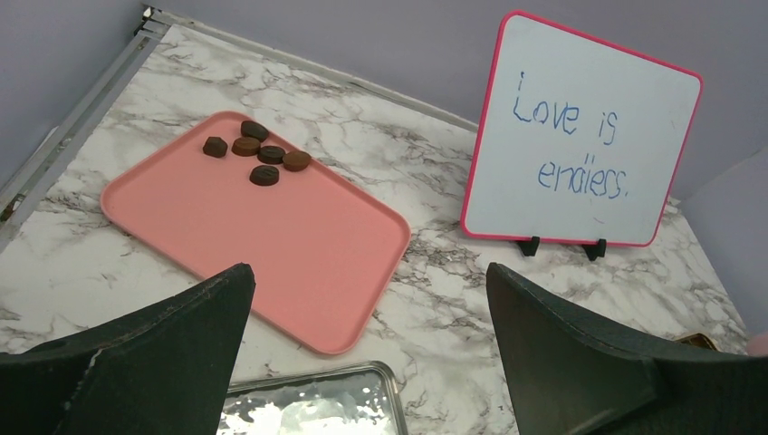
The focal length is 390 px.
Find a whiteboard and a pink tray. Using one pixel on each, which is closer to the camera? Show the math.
Whiteboard: at (590, 104), depth ≈ 57.2 cm
Pink tray: at (318, 237), depth ≈ 47.7 cm
Compare the depths: 47.7 < 57.2
Closer to the camera: pink tray
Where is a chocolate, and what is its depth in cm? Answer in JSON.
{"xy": [264, 174], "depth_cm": 48.5}
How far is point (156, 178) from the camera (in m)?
0.44
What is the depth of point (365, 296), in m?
0.46
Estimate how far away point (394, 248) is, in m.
0.51
